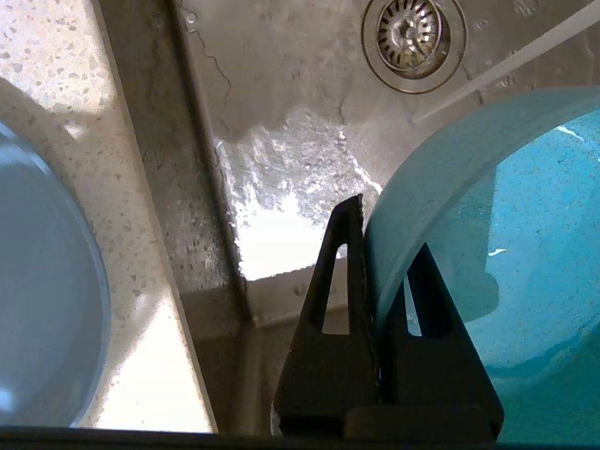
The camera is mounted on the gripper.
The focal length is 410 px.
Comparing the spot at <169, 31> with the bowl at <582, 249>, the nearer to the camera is the bowl at <582, 249>.
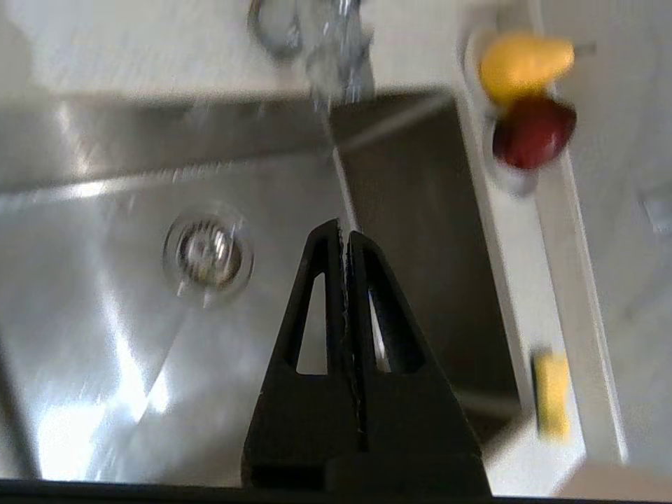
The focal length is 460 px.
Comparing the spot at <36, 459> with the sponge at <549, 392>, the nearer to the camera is the spot at <36, 459>.
